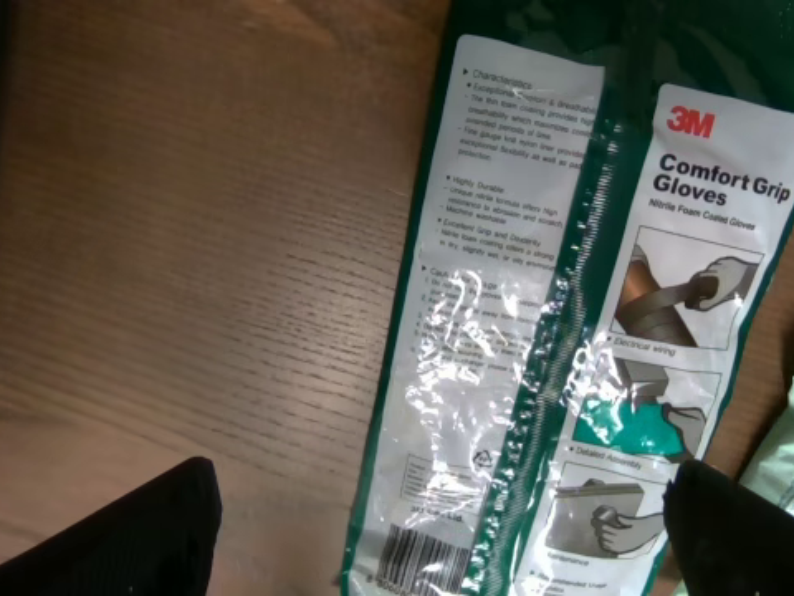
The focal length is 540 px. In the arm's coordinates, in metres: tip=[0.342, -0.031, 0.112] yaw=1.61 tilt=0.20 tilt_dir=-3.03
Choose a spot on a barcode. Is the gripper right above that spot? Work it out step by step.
Barcode: at (422, 568)
Going straight down, the gripper lands at: (441, 315)
Offset right in the image ~ -0.007 m
Offset up in the image ~ -0.113 m
Image right, in the arm's axes = (cos(yaw), sin(yaw)) = (cos(1.61), sin(1.61)) = (-0.039, 0.999)
Image up, in the arm's axes = (-sin(yaw), cos(yaw)) = (-0.999, -0.039)
Move = offset right * image right + offset up * image up = -0.007 * (-0.039, 0.999) + (-0.113) * (-0.999, -0.039) = (0.113, -0.003) m
Goal = tip + move = (0.342, -0.031) + (0.113, -0.003) = (0.455, -0.034) m
Length of the move = sqrt(0.113**2 + (-0.003)**2) = 0.113 m
Lined up (within 0.02 m)? 0.113 >= 0.02, so no
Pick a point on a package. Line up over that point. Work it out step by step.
Package: at (636, 118)
Going straight down, the gripper lands at: (441, 315)
Offset right in the image ~ 0.064 m
Offset up in the image ~ 0.070 m
Image right, in the arm's axes = (cos(yaw), sin(yaw)) = (cos(1.61), sin(1.61)) = (-0.039, 0.999)
Image up, in the arm's axes = (-sin(yaw), cos(yaw)) = (-0.999, -0.039)
Move = offset right * image right + offset up * image up = 0.064 * (-0.039, 0.999) + 0.070 * (-0.999, -0.039) = (-0.072, 0.061) m
Goal = tip + move = (0.342, -0.031) + (-0.072, 0.061) = (0.270, 0.030) m
Length of the move = sqrt((-0.072)**2 + 0.061**2) = 0.094 m
Lined up before the move (within 0.02 m)? 0.094 >= 0.02, so no
